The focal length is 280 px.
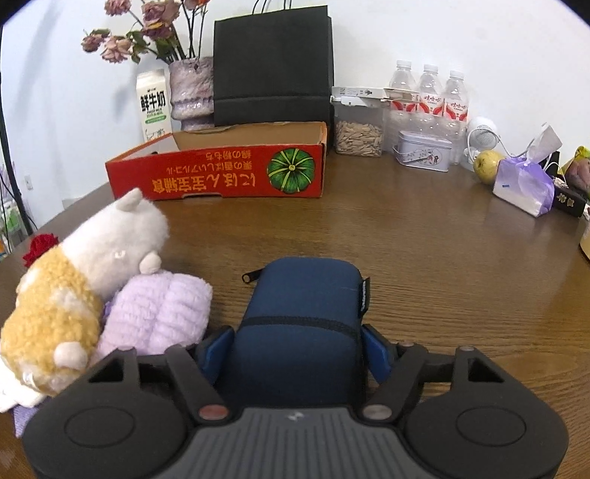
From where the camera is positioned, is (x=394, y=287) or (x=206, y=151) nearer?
(x=394, y=287)

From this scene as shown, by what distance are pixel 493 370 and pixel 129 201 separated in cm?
17.9

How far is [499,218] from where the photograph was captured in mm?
318

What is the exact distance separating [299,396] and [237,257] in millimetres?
164

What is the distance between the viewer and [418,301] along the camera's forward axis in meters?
0.190

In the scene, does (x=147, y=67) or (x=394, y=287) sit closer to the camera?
(x=394, y=287)

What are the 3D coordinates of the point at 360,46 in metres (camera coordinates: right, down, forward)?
(0.145, -0.446, 0.512)

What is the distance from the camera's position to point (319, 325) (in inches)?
4.70

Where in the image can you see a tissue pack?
(521, 186)

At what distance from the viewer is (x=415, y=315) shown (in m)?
0.178

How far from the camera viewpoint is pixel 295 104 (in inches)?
20.26

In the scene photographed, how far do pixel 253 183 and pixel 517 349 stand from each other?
0.331 metres

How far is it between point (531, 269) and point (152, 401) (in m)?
0.332

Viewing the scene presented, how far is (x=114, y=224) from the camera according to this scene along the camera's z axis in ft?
0.425

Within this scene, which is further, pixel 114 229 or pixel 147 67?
pixel 147 67

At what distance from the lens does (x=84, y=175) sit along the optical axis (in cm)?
87.8

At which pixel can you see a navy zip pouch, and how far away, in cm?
[303, 294], 13.9 cm

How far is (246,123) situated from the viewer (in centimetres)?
56.0

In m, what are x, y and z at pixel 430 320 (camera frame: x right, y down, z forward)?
(0.096, 0.055, 0.174)

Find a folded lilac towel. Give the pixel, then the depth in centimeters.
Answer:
(157, 313), 12.1 centimeters

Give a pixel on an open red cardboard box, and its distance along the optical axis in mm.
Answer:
[221, 175], 344 mm
